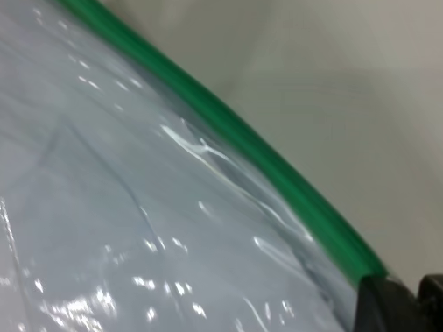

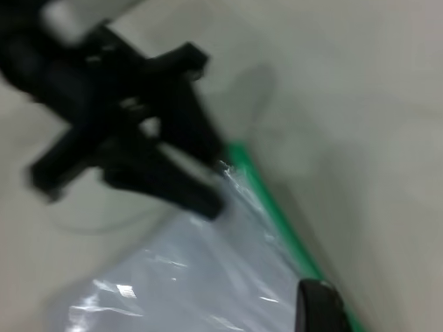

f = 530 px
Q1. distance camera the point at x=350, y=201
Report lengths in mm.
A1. The depth is 342 mm.

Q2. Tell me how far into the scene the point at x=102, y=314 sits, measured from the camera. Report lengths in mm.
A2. Roughly 391 mm from the viewpoint.

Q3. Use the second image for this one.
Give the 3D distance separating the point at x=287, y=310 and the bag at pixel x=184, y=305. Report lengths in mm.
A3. About 74 mm, straight-line.

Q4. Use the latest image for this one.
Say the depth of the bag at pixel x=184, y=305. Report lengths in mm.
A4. 366 mm or so.

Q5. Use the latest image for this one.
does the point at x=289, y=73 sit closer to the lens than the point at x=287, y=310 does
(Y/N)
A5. N

